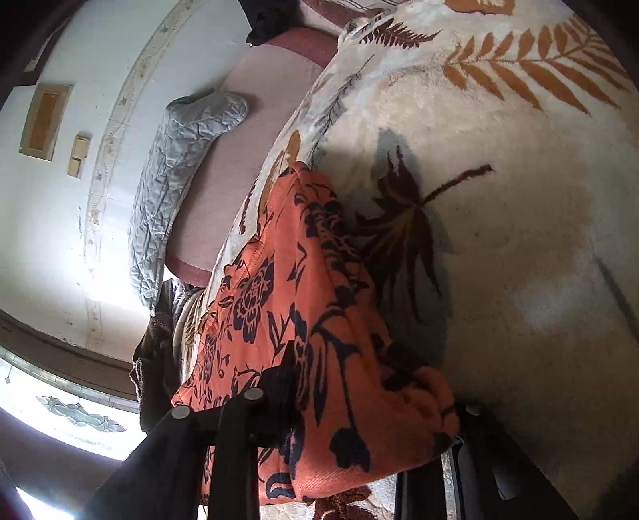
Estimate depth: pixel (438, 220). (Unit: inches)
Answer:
Roughly 3.9 inches
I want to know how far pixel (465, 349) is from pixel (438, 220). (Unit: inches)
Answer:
Roughly 2.2 inches
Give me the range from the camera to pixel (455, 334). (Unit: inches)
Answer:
Roughly 3.2 inches
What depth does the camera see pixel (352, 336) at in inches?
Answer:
Roughly 3.1 inches
